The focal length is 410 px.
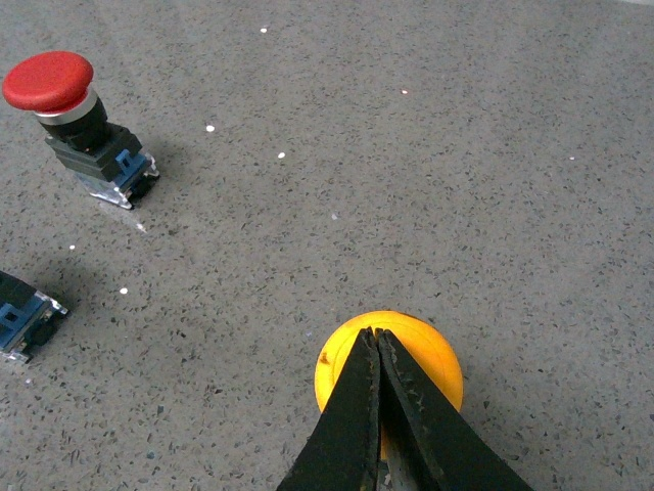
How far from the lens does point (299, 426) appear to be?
0.566 ft

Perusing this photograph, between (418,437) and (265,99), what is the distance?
0.874 ft

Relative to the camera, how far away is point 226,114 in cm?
28.0

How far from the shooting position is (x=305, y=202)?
0.773 feet

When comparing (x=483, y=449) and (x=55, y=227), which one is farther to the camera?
(x=55, y=227)

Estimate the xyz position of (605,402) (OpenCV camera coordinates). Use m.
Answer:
(0.118, 0.065, 0.171)

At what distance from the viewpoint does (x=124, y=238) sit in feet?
0.75

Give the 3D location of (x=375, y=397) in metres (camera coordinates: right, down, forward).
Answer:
(0.009, 0.027, 0.074)

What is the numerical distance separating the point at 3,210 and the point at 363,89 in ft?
0.79

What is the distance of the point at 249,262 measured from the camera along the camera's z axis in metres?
0.22

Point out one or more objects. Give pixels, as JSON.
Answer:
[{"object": "yellow cap", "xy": [418, 353]}]

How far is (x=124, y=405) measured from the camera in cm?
18.0

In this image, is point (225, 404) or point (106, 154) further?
point (106, 154)

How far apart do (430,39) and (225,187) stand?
20.0 centimetres

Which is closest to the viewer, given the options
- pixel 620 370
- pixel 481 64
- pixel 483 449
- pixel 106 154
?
pixel 483 449

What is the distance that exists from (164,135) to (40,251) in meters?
0.10

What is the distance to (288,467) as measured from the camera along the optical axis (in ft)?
0.54

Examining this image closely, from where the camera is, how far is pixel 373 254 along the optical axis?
0.21 meters
